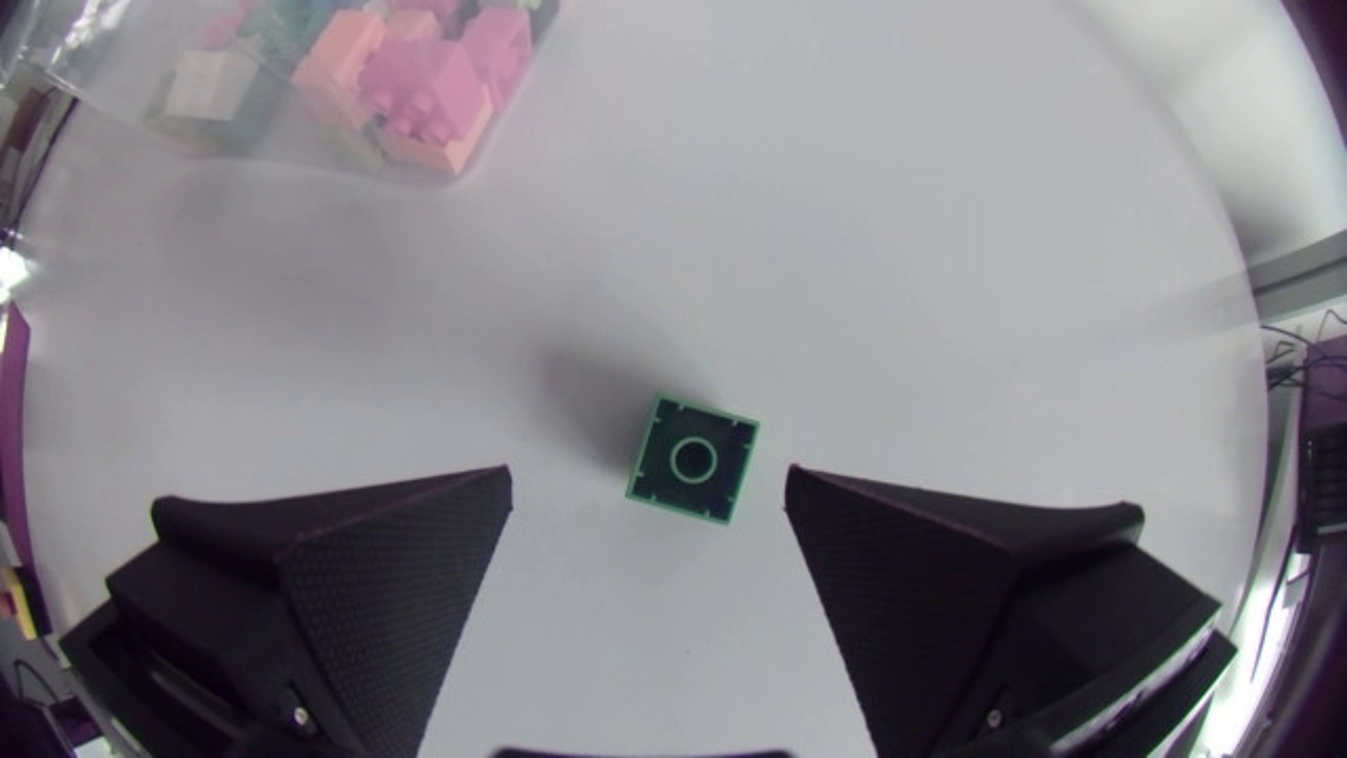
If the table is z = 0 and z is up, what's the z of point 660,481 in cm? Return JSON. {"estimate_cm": 1.7}
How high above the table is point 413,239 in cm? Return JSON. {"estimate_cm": 0.0}
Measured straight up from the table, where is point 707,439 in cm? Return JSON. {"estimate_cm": 1.8}
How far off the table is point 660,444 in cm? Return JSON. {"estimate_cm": 1.8}
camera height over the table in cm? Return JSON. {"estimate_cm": 15.7}
